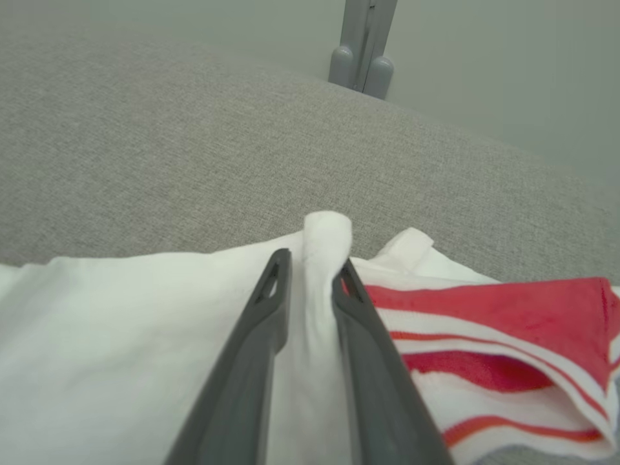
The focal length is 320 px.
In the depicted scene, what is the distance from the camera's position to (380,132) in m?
0.225

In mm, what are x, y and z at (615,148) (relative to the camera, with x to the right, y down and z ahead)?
(457, -126, 480)

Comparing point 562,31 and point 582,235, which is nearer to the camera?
point 582,235

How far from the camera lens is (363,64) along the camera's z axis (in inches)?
21.51

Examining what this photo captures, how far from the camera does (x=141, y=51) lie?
10.05 inches

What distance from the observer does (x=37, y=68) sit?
0.228 meters

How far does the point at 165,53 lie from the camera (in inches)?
10.13

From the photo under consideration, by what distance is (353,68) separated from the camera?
55.5cm

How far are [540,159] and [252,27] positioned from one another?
1.748ft

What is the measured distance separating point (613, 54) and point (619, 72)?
2.7 centimetres

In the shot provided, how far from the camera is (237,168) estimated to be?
0.186 meters

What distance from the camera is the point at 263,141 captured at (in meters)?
0.202

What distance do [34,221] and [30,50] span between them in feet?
0.634

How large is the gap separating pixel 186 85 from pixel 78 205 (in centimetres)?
12.1

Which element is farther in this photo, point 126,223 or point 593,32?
point 593,32

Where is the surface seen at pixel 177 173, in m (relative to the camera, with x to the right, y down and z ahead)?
(-0.075, -0.034, 0.179)

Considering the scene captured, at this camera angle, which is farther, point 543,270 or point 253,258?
point 543,270

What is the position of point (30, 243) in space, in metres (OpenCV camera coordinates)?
(-0.136, 0.005, 0.146)

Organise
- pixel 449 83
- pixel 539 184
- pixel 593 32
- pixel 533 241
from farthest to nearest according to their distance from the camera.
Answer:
pixel 449 83 > pixel 593 32 > pixel 539 184 > pixel 533 241

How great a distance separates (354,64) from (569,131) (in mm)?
351

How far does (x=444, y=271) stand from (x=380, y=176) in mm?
74

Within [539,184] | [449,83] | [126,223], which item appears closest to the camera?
[126,223]

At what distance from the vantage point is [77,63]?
0.236 m
